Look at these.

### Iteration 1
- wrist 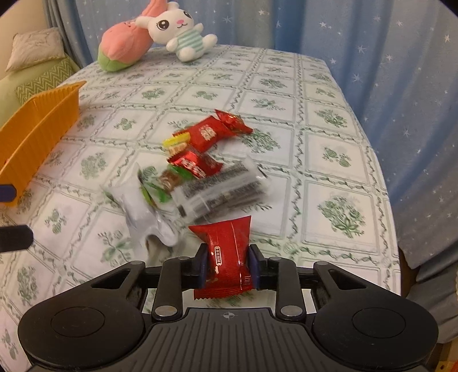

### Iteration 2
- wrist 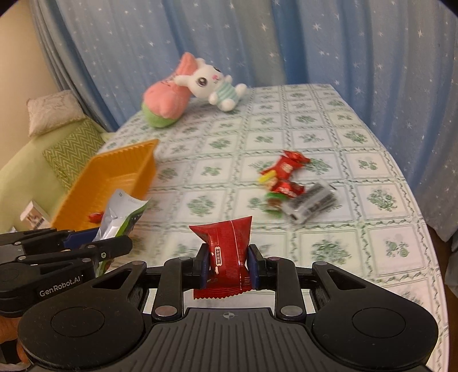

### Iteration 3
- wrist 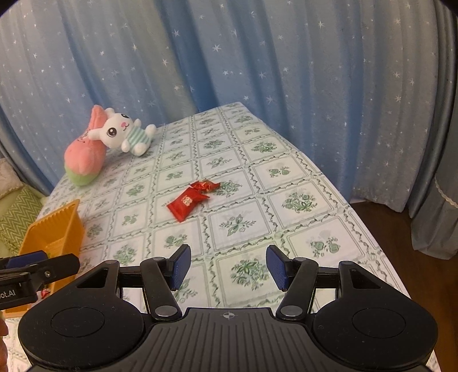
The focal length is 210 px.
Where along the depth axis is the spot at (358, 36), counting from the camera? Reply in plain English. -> It's about 20.9 inches away.
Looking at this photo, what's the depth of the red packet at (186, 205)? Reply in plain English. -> It's 14.1 inches away.
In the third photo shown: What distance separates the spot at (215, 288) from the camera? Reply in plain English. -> The depth is 10.0 inches.
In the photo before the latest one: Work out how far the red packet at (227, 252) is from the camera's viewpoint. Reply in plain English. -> The depth is 5.1 inches.
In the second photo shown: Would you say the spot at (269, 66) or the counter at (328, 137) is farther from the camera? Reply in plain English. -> The spot at (269, 66), by depth.
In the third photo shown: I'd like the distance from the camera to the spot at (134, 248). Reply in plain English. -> I'd estimate 13.2 inches.
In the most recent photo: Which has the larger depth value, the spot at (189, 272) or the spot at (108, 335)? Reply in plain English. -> The spot at (189, 272) lies farther out.
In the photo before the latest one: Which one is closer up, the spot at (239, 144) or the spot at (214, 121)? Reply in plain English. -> The spot at (239, 144) is in front.
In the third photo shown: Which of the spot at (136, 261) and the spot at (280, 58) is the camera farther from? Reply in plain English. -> Looks like the spot at (280, 58).
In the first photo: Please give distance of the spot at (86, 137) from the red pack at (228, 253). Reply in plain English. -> Around 11.8 inches.
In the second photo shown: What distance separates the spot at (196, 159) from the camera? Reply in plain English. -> It's 17.8 inches away.
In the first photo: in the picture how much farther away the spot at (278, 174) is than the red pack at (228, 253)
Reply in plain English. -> by 3.8 inches
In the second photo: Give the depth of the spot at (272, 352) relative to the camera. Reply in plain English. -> About 1.6 inches.
